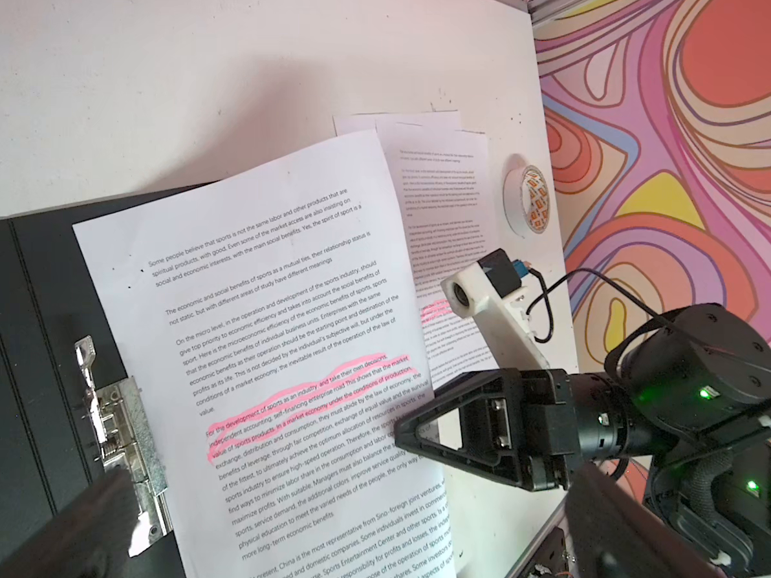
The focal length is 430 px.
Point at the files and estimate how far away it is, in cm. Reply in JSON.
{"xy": [291, 372], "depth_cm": 26.7}
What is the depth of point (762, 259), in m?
0.591
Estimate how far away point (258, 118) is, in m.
0.353
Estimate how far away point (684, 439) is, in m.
0.280
